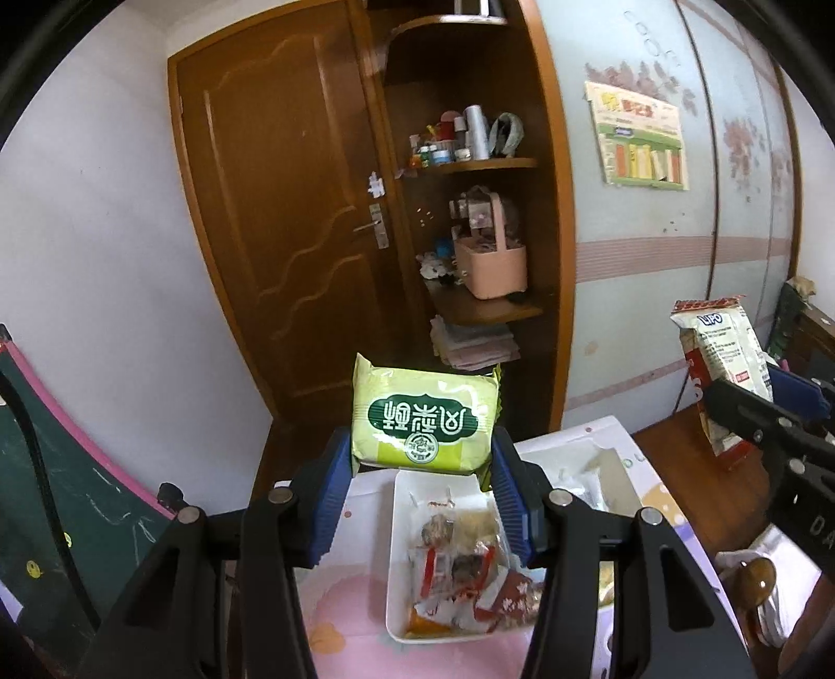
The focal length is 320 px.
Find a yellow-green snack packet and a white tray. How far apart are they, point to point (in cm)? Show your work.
Yellow-green snack packet: at (422, 417), depth ≈ 11.0 cm
White tray: at (402, 501), depth ≈ 40.7 cm
Offset across the image ≈ 18.0 cm
Depth offset = 40.7 - 11.0 = 29.7 cm
Straight-line distance = √(offset across the image² + depth offset²) = √(18.0² + 29.7²) = 34.7 cm
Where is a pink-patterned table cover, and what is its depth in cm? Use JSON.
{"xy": [344, 616], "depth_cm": 31.5}
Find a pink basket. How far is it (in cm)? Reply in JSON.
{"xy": [490, 266], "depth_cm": 89.1}
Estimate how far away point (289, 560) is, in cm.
6.0
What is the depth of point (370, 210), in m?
1.204
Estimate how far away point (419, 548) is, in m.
0.385
